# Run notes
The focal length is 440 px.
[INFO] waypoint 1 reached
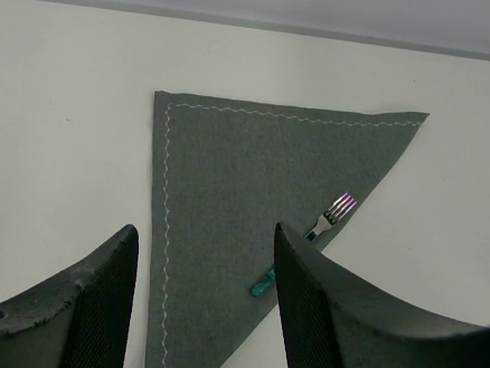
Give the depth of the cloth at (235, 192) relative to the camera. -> Approximately 646 mm.
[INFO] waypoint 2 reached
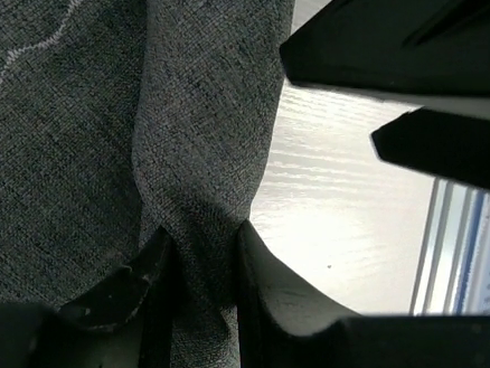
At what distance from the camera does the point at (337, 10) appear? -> Approximately 108 mm.
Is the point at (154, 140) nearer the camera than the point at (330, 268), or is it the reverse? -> The point at (154, 140).
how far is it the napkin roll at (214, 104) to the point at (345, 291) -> Approximately 157 mm.
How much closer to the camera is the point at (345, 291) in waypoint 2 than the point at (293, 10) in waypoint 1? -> 539 mm.
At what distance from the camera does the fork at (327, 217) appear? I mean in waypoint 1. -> Approximately 668 mm.
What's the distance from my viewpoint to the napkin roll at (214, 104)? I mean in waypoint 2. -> Approximately 125 mm.
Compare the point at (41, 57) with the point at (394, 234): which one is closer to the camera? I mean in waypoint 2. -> The point at (41, 57).
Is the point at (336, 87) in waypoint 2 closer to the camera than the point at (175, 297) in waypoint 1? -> Yep.
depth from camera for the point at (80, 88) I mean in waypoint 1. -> Approximately 643 mm.
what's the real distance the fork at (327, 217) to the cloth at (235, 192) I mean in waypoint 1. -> Approximately 142 mm.
